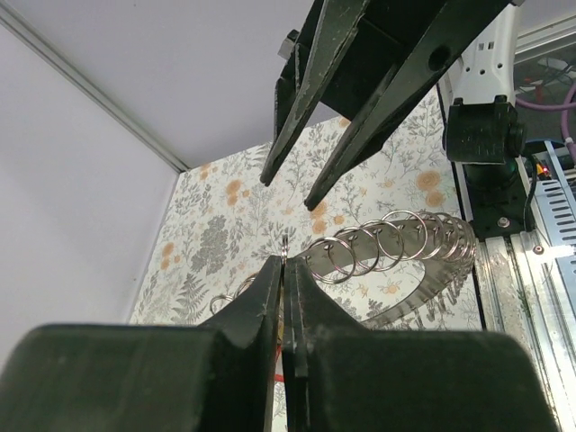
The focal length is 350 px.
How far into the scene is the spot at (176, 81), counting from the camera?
0.807 m.
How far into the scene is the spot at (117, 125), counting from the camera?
0.898 m.
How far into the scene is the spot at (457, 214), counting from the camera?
0.519 m.
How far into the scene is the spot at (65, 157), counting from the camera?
0.762 m.
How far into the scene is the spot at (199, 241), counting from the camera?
0.805 m.
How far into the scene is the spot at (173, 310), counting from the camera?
0.729 m.
